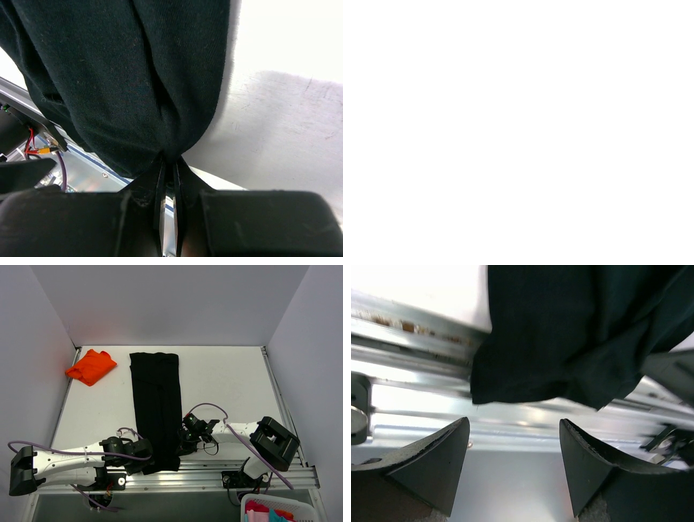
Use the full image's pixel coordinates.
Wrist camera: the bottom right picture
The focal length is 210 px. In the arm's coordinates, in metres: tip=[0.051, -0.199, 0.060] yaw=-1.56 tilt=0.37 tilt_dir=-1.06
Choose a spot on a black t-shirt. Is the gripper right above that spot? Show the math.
Black t-shirt: pixel (565, 335)
Where the gripper would land: (500, 386)
Gap right in the image: about 0.054 m
Gap up in the image: about 0.038 m
Image right, in the arm's axes = (cos(yaw), sin(yaw)) = (cos(-1.56), sin(-1.56)) = (0.011, -1.000)
Image up, in the arm's axes = (-sin(yaw), cos(yaw)) = (1.000, 0.011)
Move = gap right * image right + gap up * image up = 0.054 * (0.011, -1.000) + 0.038 * (1.000, 0.011) = (0.039, -0.054) m
Goal = tip + move = (0.051, -0.199) + (0.039, -0.054) = (0.090, -0.253) m
Length of the move = sqrt(0.039^2 + (-0.054)^2) = 0.067 m
Lined up (within 0.02 m)? 0.067 >= 0.02, so no
